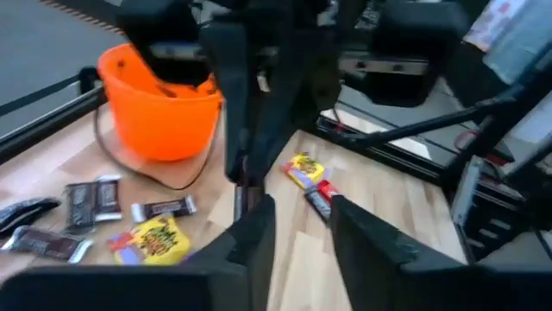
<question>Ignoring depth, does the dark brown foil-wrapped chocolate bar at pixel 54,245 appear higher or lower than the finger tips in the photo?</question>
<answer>In the photo, the dark brown foil-wrapped chocolate bar at pixel 54,245 appears lower than the finger tips.</answer>
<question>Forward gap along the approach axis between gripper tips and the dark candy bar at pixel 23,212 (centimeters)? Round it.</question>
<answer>18 cm more.</answer>
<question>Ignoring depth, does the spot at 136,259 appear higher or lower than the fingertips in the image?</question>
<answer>The spot at 136,259 is lower in the image.</answer>
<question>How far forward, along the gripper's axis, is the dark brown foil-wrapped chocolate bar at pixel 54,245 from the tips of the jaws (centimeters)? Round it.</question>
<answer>Roughly 16 cm.</answer>
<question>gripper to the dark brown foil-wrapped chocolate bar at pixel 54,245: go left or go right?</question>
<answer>Confirmed: left.</answer>
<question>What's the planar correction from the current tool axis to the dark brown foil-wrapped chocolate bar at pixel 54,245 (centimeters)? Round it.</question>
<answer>The gripper should go 26 cm left and 14 cm down.</answer>
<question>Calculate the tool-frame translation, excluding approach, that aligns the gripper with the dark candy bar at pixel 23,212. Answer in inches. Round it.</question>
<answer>To center the dark candy bar at pixel 23,212 on the tool axis, the gripper moves 12 in left and 4 in down.</answer>
